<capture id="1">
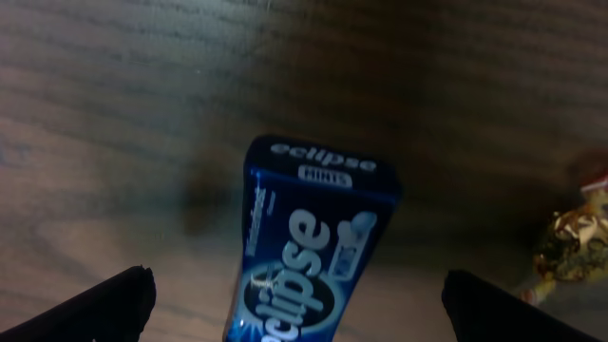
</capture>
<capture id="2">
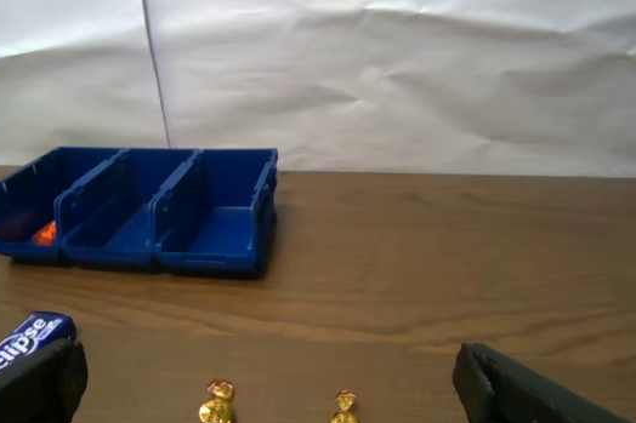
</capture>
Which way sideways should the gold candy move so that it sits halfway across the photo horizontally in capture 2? right
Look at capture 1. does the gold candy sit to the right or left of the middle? right
